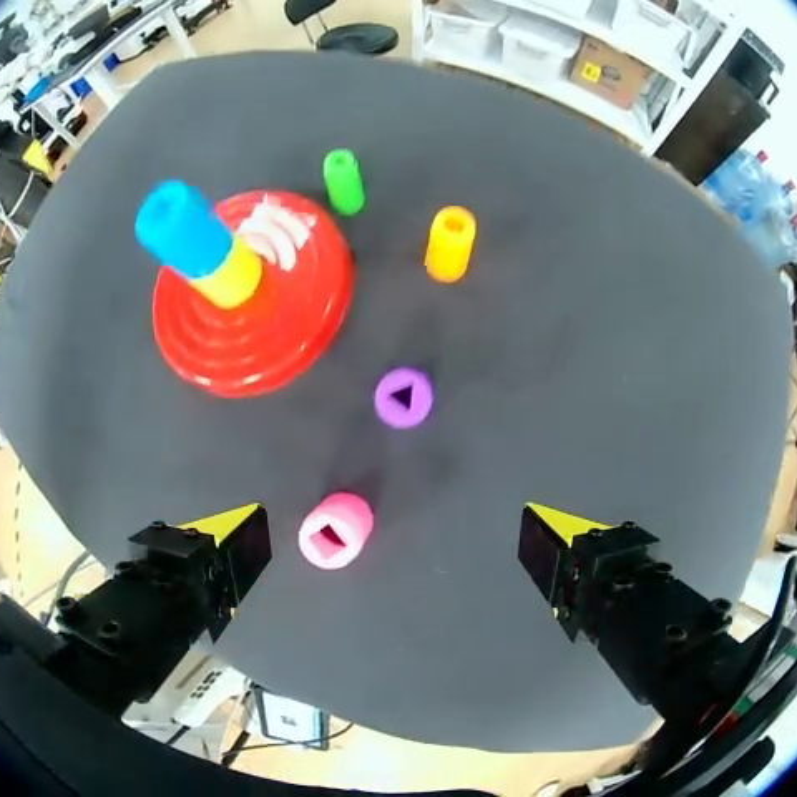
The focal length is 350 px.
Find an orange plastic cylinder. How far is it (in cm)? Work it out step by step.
Pixel: (450, 244)
Endpoints: (429, 239), (470, 249)
Size in pixels = √((470 − 429)² + (249 − 239)²) = 42 px
Real size ≈ 2.7 cm
Depth = focal length × real size / size in pixels = 350 × 2.7 / 42 = 22.5 cm
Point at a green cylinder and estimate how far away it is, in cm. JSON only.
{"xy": [344, 181], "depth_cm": 22.4}
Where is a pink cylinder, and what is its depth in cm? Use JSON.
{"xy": [336, 530], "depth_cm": 17.9}
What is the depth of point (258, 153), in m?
0.27
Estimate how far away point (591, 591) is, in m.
0.06
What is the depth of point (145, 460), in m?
0.24
